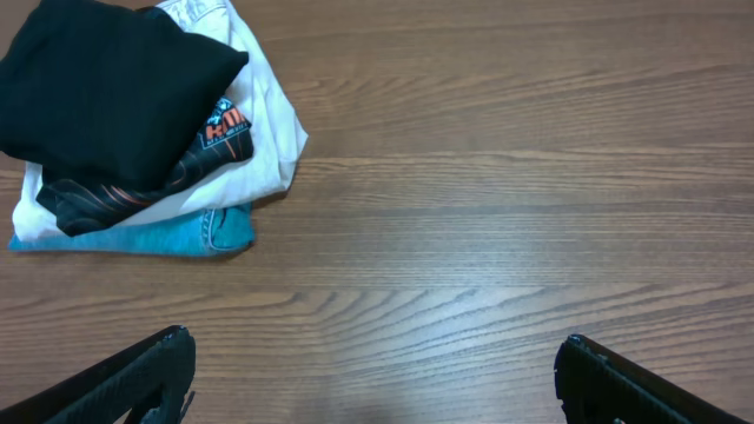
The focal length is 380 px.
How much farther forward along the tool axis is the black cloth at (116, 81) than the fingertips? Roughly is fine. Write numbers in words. two hundred eighty-six millimetres
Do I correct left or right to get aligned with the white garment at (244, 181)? left
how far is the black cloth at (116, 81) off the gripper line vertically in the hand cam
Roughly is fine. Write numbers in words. twenty-eight millimetres up
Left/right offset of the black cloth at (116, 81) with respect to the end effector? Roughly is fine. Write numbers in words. two hundred thirty-five millimetres left
